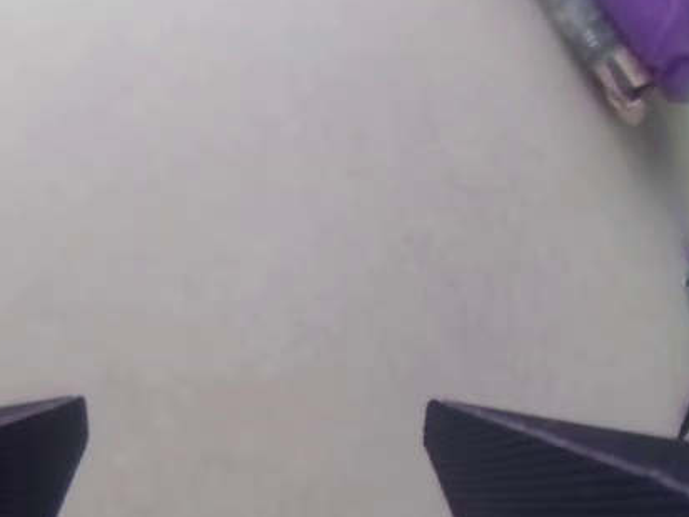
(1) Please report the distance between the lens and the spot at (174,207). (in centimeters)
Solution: Roughly 25.0 cm
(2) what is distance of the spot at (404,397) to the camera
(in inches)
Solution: Roughly 12.1 in
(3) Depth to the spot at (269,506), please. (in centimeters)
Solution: Roughly 25.4 cm
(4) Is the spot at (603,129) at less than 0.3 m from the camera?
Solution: Nope
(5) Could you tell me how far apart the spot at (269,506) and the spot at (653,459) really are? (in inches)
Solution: Roughly 9.0 in
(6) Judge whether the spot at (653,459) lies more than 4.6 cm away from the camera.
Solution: Yep
